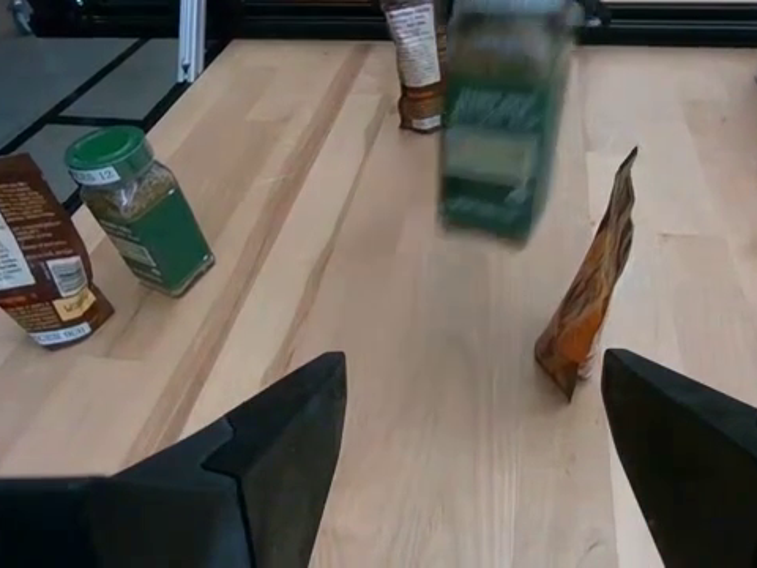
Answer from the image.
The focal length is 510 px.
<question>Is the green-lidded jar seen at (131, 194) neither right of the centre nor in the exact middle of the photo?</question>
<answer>yes</answer>
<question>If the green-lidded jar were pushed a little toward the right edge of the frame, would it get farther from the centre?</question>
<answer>no</answer>
